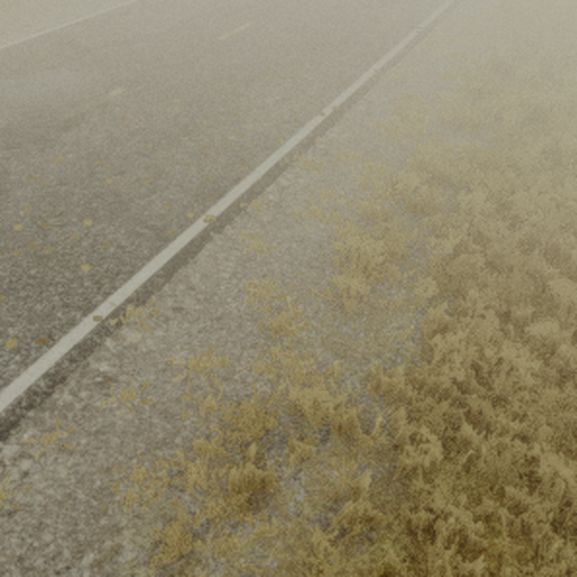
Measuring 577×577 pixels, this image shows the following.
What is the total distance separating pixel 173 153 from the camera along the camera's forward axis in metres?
10.6

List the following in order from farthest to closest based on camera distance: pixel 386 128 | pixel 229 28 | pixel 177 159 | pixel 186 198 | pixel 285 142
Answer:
pixel 229 28 → pixel 386 128 → pixel 285 142 → pixel 177 159 → pixel 186 198

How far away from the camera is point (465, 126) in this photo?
40.2ft

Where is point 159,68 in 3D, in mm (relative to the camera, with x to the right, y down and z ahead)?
(-2520, -4455, 13449)

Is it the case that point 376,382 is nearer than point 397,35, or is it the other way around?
point 376,382

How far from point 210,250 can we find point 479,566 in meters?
5.47

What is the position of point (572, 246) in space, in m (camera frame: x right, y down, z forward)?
(4.30, -0.63, 8.88)

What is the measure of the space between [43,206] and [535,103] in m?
9.62

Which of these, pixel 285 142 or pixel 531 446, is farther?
pixel 285 142

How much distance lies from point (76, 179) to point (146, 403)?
179 inches

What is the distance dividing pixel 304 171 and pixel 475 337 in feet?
15.6

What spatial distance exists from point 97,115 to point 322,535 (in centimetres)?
879

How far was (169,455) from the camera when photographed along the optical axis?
20.2ft

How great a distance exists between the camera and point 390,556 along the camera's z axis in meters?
4.99

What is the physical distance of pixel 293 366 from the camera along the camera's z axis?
22.5 feet

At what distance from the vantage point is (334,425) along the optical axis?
6.11 meters

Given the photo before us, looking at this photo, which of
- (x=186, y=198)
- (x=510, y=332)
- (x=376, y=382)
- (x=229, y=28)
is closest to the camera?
(x=376, y=382)

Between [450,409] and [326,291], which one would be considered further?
[326,291]

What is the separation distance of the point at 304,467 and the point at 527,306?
4.09m

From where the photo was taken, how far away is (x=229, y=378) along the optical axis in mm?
6965

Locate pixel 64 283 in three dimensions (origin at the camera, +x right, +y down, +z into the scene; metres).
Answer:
(-2.63, -0.03, 7.98)

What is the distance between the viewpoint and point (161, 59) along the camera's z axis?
45.6 feet

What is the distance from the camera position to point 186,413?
21.3 ft
